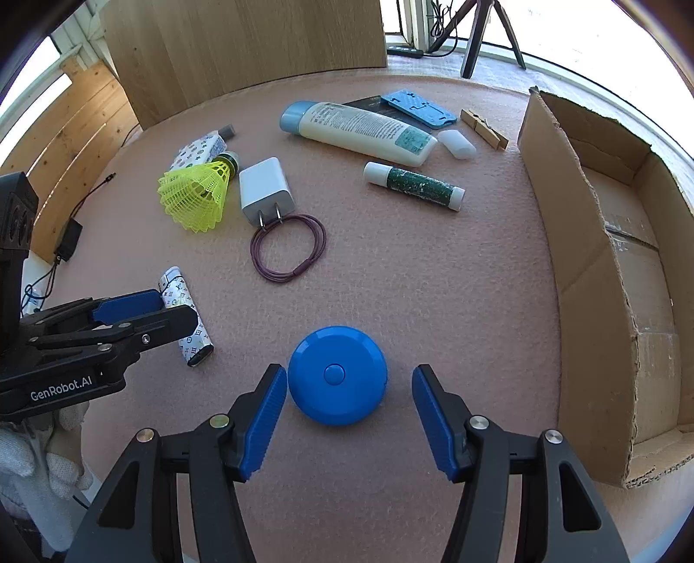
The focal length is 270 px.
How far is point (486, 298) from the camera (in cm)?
13.8
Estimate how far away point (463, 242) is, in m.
0.15
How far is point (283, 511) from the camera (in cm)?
11.2
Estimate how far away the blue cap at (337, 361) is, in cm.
12.8
